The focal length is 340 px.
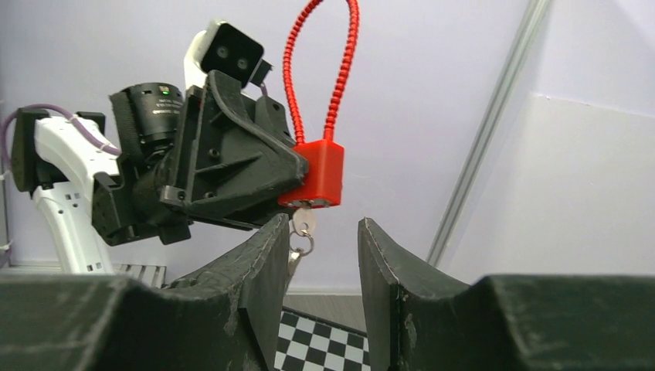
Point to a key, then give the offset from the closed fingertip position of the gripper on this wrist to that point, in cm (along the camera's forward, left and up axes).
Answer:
(303,220), offset (2.0, 1.0, 0.0)

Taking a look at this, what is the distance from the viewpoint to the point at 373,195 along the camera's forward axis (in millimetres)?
862

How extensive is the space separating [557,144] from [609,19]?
252mm

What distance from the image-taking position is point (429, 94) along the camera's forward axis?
794mm

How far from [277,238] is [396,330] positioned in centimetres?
6.3

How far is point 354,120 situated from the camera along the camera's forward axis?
0.768 m

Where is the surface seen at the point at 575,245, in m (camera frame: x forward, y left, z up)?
(0.645, -0.479, -0.115)

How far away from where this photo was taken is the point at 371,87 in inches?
29.48

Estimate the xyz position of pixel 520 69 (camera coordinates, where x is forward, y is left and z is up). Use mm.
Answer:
(810, -467, 285)

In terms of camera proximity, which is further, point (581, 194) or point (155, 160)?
point (581, 194)

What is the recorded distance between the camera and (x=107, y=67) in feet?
1.926

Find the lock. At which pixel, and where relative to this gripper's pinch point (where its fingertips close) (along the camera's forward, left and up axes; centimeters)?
[320, 174], offset (1.3, 0.1, 2.3)

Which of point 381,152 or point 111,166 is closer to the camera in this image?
point 111,166

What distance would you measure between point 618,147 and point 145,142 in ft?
2.483

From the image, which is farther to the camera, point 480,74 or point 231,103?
point 480,74

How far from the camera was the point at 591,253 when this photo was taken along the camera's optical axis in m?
0.617

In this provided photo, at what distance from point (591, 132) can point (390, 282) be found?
76.9 cm

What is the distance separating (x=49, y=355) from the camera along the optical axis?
2.9cm

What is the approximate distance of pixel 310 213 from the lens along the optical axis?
17.2cm
